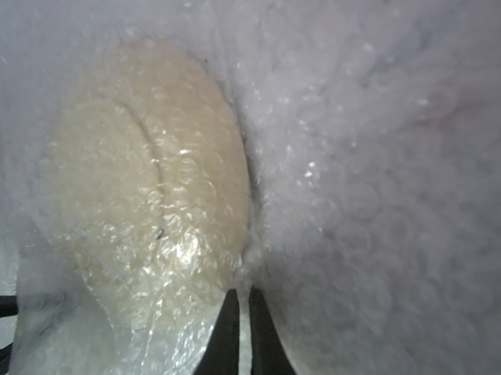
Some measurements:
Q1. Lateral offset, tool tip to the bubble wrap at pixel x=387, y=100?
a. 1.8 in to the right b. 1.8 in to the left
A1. a

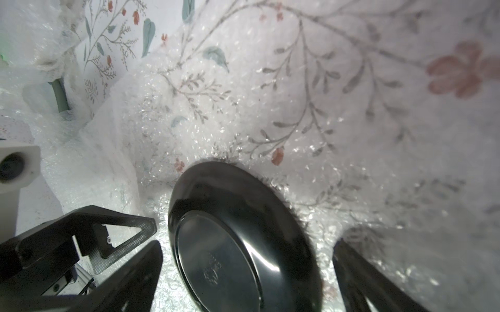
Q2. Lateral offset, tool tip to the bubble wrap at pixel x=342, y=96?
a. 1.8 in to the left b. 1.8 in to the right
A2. b

